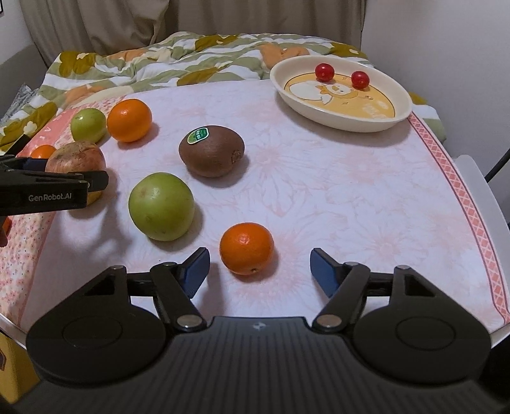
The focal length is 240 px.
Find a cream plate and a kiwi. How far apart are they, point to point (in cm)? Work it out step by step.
Cream plate: pixel (333, 104), depth ≈ 29.1 cm
Kiwi: pixel (209, 151), depth ≈ 19.6 cm
Difference across the image ≈ 16.6 cm
Depth difference = 29.1 − 19.6 = 9.5 cm
Total distance = √(difference across the image² + depth difference²) = √(16.6² + 9.5²) = 19.1 cm
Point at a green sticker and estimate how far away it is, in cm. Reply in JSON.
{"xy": [199, 134], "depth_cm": 20.1}
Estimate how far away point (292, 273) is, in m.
0.166
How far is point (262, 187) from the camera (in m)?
0.216
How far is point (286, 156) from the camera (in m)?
0.238
